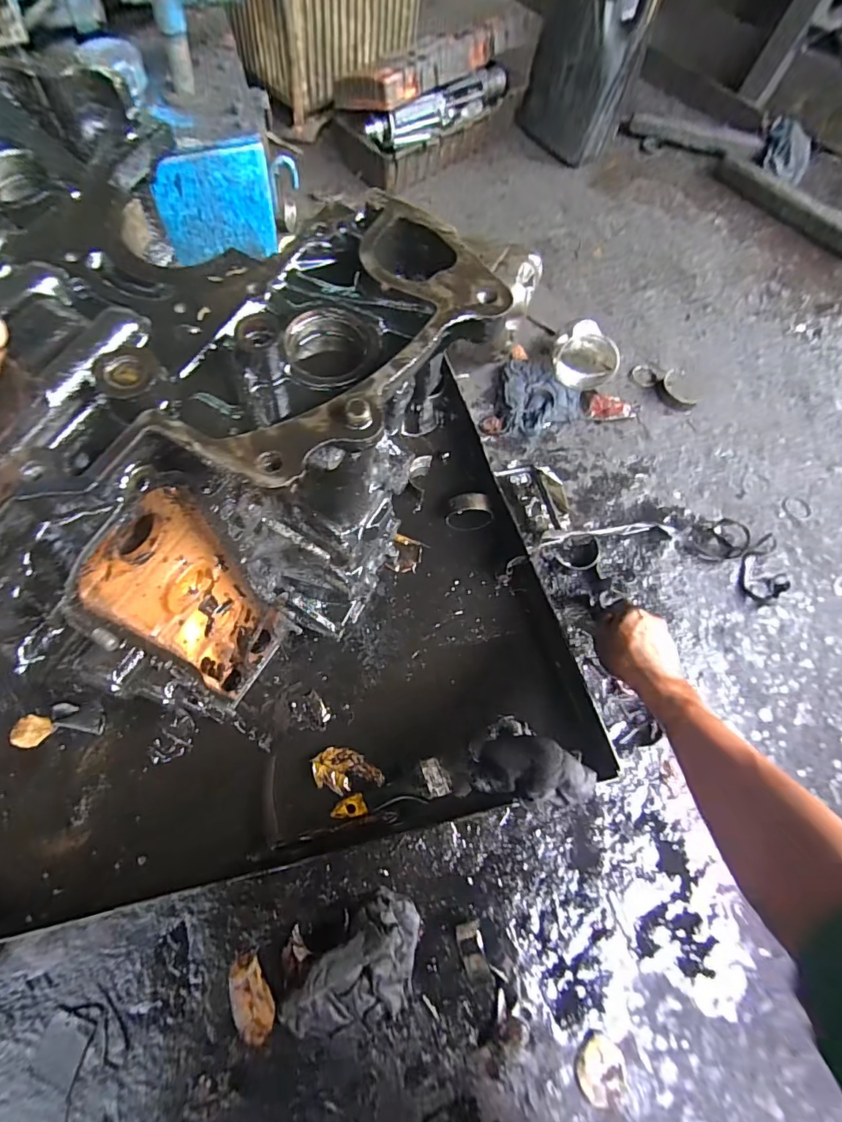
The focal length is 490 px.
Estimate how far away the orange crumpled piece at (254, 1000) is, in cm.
52.7
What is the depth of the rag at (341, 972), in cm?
52.0
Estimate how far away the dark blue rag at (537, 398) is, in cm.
81.1
